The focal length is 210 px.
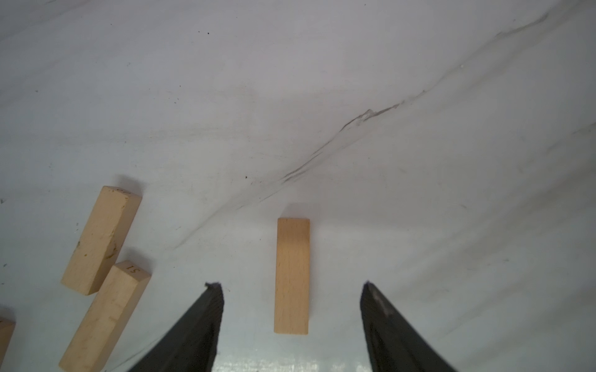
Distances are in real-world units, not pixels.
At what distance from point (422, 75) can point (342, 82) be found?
0.229ft

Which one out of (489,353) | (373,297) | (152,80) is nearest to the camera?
(373,297)

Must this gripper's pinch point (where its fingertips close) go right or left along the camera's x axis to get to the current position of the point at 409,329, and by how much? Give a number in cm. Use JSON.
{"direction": "right", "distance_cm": 3.9}

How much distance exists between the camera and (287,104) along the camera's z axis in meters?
0.18

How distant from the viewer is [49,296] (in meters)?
0.17

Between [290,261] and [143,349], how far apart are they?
0.446 ft

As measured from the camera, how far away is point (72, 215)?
181mm

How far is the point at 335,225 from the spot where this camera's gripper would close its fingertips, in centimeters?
8.5

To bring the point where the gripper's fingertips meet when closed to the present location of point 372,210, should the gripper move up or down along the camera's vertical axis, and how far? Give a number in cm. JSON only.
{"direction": "up", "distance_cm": 2.5}

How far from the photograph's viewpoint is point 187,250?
17.1 cm

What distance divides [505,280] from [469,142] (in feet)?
0.34

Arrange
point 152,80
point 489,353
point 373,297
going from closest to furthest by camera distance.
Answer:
point 373,297 < point 489,353 < point 152,80

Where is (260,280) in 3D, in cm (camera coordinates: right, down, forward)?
(-2.5, 7.8, 16.6)

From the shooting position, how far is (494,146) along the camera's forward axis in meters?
0.17

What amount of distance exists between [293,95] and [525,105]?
7.74 inches

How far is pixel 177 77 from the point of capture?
0.633 feet

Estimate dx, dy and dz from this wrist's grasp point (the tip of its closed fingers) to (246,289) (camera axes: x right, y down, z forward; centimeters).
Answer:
(-3.5, 3.4, 7.2)

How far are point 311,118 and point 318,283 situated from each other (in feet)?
0.42

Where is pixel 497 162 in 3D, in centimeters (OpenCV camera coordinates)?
(16.9, -1.1, 17.0)

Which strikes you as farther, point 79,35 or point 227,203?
point 79,35

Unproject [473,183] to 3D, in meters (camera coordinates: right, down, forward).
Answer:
(0.148, 0.005, 0.169)

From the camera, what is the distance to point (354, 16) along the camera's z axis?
0.19 meters

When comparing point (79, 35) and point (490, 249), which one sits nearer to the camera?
point (490, 249)

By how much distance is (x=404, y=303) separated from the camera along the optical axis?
15.9cm

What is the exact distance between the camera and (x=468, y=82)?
0.18 m

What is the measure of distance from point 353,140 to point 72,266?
24.3 centimetres

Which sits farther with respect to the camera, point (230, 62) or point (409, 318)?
point (230, 62)
